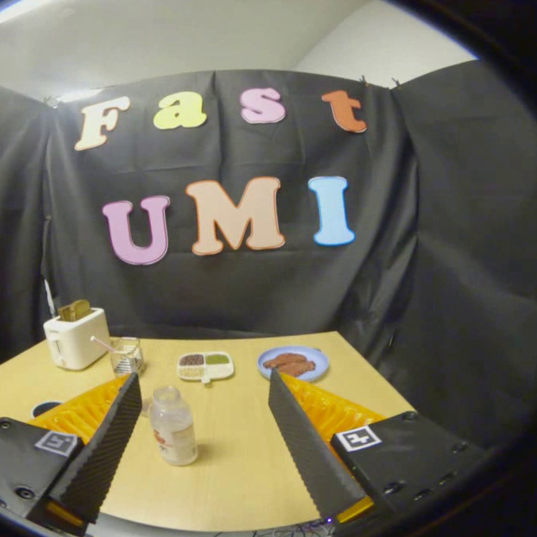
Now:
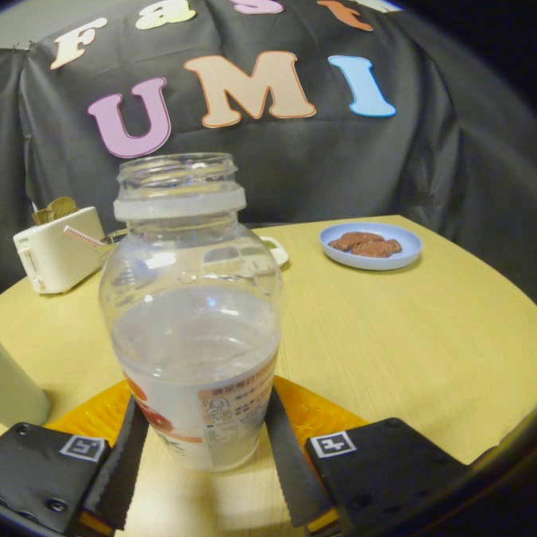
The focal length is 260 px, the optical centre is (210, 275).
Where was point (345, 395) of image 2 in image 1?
[239, 451]
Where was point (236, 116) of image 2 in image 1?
[219, 246]
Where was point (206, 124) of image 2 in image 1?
[195, 251]
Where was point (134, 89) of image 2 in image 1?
[143, 202]
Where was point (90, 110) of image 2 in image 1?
[104, 210]
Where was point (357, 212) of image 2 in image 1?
[302, 329]
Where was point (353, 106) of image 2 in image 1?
[317, 236]
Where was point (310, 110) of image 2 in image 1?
[280, 241]
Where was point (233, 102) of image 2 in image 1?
[219, 232]
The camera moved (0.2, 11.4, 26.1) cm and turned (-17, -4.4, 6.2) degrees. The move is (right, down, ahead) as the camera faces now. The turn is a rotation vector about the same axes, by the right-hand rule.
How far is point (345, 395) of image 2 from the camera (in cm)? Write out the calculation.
Match in image 1: (239, 451)
Lens distortion: too large to triangulate
Depth by eye: about 17.1 cm
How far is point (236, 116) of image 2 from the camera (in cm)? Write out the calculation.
Match in image 1: (219, 246)
Lens distortion: too large to triangulate
Depth by eye: about 61.1 cm
